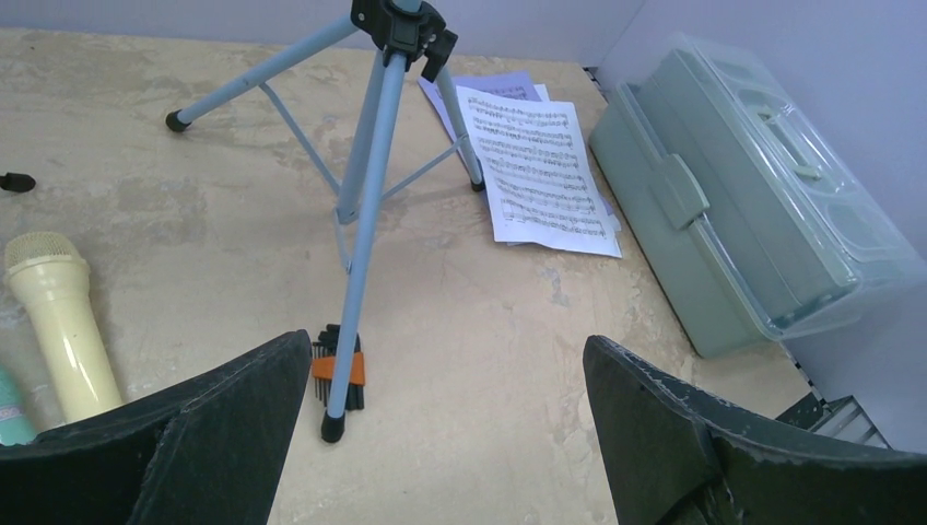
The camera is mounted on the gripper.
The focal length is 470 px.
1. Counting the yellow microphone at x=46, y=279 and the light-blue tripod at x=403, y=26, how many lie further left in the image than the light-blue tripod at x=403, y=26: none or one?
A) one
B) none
A) one
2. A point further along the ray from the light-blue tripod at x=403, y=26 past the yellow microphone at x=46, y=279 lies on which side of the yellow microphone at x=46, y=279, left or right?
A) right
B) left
B) left
